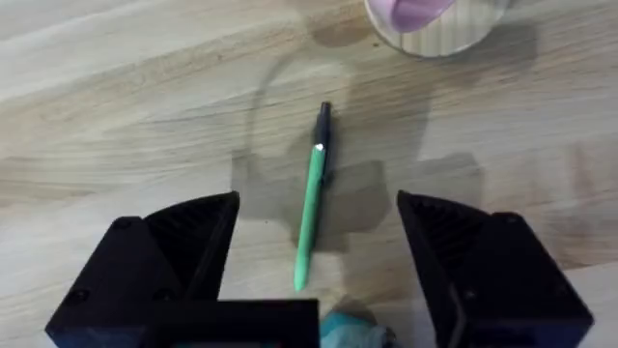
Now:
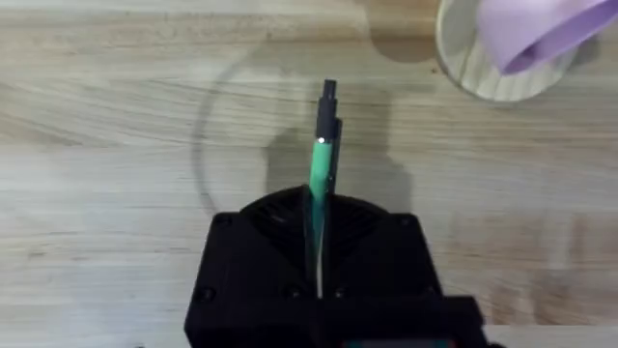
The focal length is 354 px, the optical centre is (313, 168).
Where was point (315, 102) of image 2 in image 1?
[275, 106]
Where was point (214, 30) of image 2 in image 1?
[174, 66]
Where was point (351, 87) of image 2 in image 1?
[303, 82]
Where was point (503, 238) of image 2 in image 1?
[496, 188]
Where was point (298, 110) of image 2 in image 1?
[262, 115]
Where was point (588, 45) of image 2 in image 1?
out of view
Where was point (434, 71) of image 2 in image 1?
[375, 45]
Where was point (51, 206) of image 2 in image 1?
[82, 250]
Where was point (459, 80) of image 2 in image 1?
[400, 47]
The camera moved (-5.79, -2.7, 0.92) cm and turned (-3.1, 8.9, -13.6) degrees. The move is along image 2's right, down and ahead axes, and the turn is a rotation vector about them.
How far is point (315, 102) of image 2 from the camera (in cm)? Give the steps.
In image 1: (275, 106)
Lens distortion: small
Without the rotation = (275, 106) rotated by (3.1, -8.9, 13.6) degrees = (237, 70)
Disparity in x = 237 - 315 = -78 px
Pixels from centre = 237 - 313 = -76 px
Depth = (focal length * move right - pixels from centre * move ahead) / disparity = (354 * (-5.79) - (-76) * 0.92) / (-78) = (-2049.66 - (-69.92)) / (-78) = -1979.74 / (-78) = 25.4 cm
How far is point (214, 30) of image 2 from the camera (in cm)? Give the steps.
In image 1: (174, 66)
Lens distortion: small
Without the rotation = (174, 66) rotated by (3.1, -8.9, 13.6) degrees = (137, -3)
Disparity in x = 137 - 214 = -77 px
Pixels from centre = 137 - 313 = -176 px
Depth = (focal length * move right - pixels from centre * move ahead) / disparity = (354 * (-5.79) - (-176) * 0.92) / (-77) = (-2049.66 - (-161.92)) / (-77) = -1887.74 / (-77) = 24.5 cm
